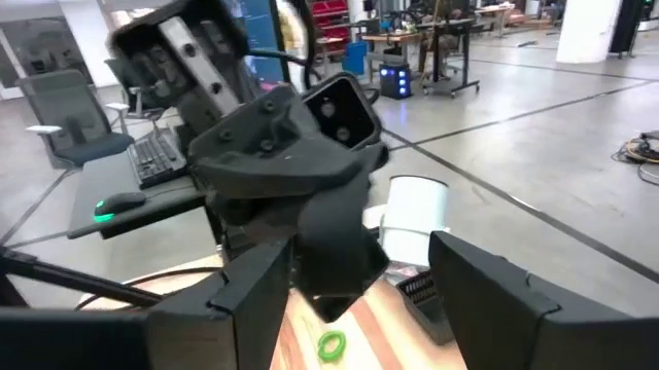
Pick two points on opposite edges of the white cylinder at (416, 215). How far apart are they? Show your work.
Real span ≈ 15.4 cm
Edges: (404, 264), (426, 177)
Span in pixels = √((426 - 404)² + (264 - 177)²) = 90 px
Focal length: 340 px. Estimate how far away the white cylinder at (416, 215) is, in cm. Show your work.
Depth = focal length · real span / span in pixels = 340 · 15.4 / 90 = 58.2 cm
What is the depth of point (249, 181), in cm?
13.5
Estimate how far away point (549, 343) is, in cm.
5.6
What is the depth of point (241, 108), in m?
0.16
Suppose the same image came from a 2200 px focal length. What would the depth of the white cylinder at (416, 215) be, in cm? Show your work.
Depth = focal length · real span / span in pixels = 2200 · 15.4 / 90 = 376.4 cm
